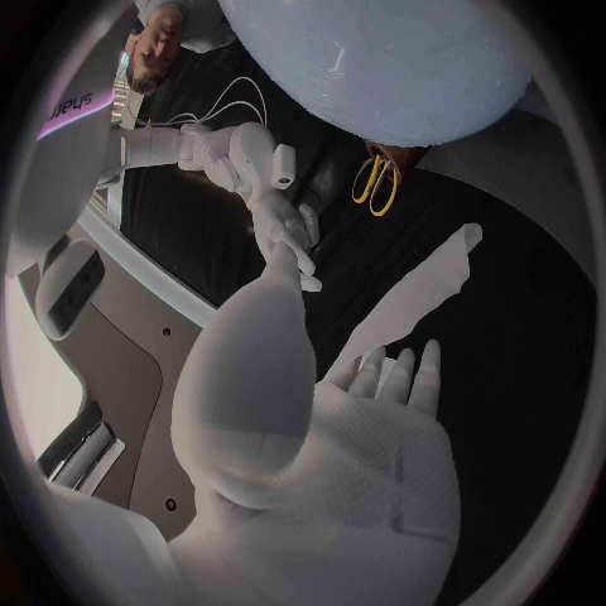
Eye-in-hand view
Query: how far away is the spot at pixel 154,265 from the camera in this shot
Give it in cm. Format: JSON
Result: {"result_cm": 129.0}
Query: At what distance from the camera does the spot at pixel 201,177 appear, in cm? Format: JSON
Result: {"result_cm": 94.0}
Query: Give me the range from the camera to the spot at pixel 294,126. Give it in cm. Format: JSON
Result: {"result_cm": 79.1}
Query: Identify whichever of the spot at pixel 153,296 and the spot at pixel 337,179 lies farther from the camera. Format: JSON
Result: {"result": "spot at pixel 153,296"}
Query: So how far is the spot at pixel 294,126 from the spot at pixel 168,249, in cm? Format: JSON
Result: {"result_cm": 132.2}
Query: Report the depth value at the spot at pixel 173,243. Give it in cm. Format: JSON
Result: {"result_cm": 120.6}
